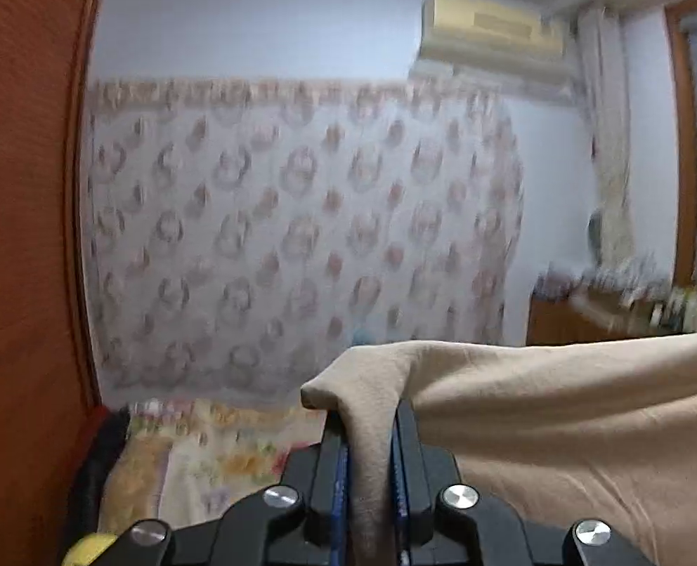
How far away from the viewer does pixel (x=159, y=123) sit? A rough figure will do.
Depth: 6 ft.
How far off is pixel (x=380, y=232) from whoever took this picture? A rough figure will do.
7 ft, roughly.
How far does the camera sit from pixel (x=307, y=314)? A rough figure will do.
I'd say 7 ft.
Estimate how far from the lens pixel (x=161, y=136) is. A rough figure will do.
I'd say 6 ft.
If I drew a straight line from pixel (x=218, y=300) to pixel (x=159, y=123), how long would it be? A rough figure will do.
Somewhere around 3 ft.
